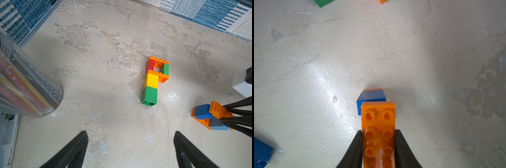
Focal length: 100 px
Current distance from fingertips to the green block @ (x=150, y=94)? In millimetres, please. No need to be exact.
156

I need to know whether the red square @ (x=150, y=65) is less than 100 millimeters from the hand's fingertips. True or false?
false

Can you tell how far the green square @ (x=165, y=68) is from the camera? In millimetres, please. No need to be exact.
289

How far to the left or right of where the gripper is pointing is the green square @ (x=165, y=68)? In millimetres, please. No need to be exact.
right 106

